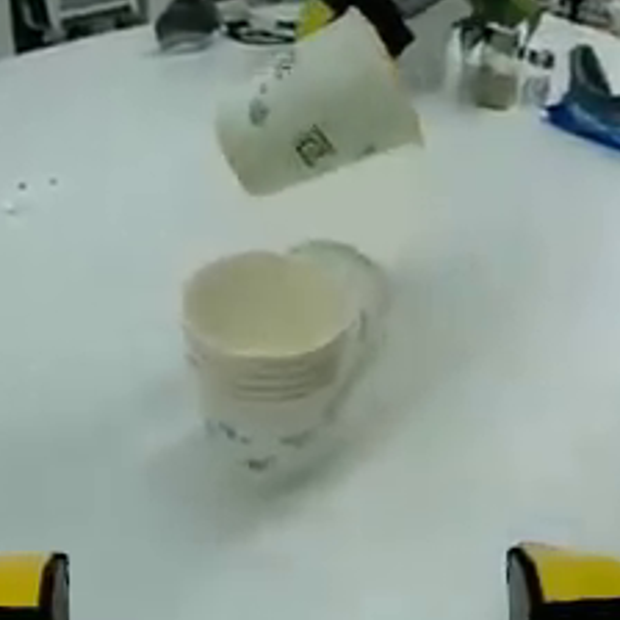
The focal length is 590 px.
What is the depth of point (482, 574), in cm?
25.7
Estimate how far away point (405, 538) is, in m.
0.274
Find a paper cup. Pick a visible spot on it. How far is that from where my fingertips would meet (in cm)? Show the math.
Where the fingertips would meet: at (277, 508), depth ≈ 12.4 cm
Paper cup: at (330, 106), depth ≈ 25.9 cm
Forward = object depth - fingertip depth = 25.9 - 12.4 = 13.5 cm
Right of the fingertips ≈ 2.2 cm
Down from the fingertips ≈ -13.1 cm
Distance = √(forward² + right² + down²) = √(13.5² + 2.2² + (-13.1)²) = 18.9 cm
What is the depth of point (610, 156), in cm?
70.1
